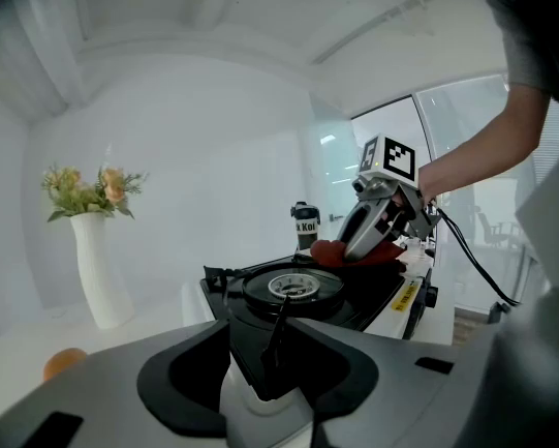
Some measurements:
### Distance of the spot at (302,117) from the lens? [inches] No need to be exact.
57in

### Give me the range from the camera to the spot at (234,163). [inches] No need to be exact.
41in

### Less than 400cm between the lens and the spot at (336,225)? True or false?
True

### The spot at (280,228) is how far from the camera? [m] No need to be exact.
1.27m

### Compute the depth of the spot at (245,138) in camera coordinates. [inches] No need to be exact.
43in

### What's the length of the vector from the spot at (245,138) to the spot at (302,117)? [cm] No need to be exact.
72cm

